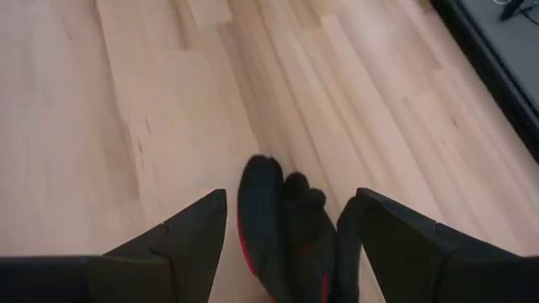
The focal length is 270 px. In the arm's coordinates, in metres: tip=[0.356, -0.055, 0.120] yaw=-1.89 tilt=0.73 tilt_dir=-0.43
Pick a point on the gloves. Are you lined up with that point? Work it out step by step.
Gloves: at (282, 223)
Where the gripper would land if it went straight down: (271, 223)
Offset right in the image ≈ 0.008 m
Offset up in the image ≈ 0.001 m
Image right, in the arm's axes = (cos(yaw), sin(yaw)) = (cos(-1.89), sin(-1.89)) = (-0.314, -0.949)
Image up, in the arm's axes = (-sin(yaw), cos(yaw)) = (0.949, -0.314)
Move = offset right × image right + offset up × image up = 0.008 × (-0.314, -0.949) + 0.001 × (0.949, -0.314) = (-0.002, -0.008) m
New position = tip + move = (0.356, -0.055) + (-0.002, -0.008) = (0.354, -0.063) m
Length of the move = √((-0.002)² + (-0.008)²) = 0.008 m
Lined up (within 0.02 m)? 0.008 < 0.02, so yes
